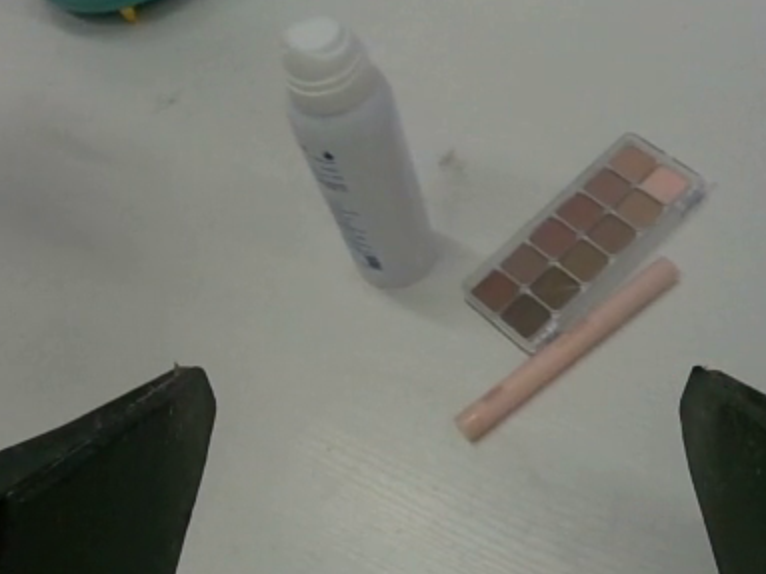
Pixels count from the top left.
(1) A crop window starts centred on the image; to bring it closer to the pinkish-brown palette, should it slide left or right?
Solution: right
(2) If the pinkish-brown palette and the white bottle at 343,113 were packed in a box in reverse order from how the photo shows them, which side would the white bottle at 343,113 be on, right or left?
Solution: right
